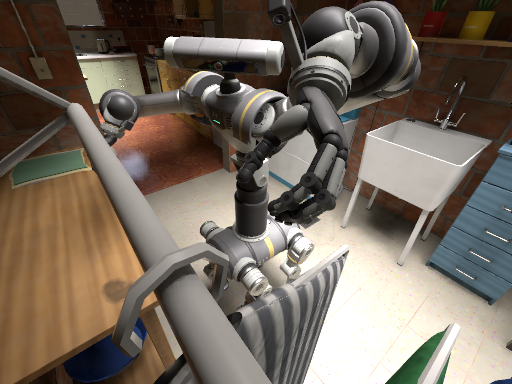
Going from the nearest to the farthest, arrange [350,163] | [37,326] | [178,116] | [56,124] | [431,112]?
[56,124], [37,326], [431,112], [350,163], [178,116]

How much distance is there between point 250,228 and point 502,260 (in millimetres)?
1503

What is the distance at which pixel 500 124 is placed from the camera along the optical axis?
4.975 feet

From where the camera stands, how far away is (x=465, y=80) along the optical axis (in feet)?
4.917

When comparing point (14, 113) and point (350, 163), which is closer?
point (14, 113)

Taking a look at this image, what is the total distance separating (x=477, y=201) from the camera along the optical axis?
1399 mm

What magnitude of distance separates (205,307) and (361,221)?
2.331 meters

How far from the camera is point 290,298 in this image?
0.586 ft

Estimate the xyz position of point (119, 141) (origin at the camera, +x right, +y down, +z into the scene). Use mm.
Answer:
(-1967, -728, 3468)

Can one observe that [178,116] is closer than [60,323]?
No

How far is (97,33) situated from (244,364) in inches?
237.21

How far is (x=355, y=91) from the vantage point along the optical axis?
0.349 metres

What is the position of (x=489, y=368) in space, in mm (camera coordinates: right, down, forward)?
(1227, 927, 1264)

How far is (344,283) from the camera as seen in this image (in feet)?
5.440

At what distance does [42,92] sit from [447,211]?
243.7 cm

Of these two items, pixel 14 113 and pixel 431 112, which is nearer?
pixel 14 113

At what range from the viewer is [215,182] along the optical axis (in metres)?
2.651

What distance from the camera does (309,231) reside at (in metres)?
2.062

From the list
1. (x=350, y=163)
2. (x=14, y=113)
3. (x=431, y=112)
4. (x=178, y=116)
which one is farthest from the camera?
(x=178, y=116)

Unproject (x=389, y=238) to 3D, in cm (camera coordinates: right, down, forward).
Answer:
(111.8, 38.9, 201.6)

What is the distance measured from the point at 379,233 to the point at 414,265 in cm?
35.1

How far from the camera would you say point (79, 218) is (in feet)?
3.165

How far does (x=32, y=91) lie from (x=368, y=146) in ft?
5.649
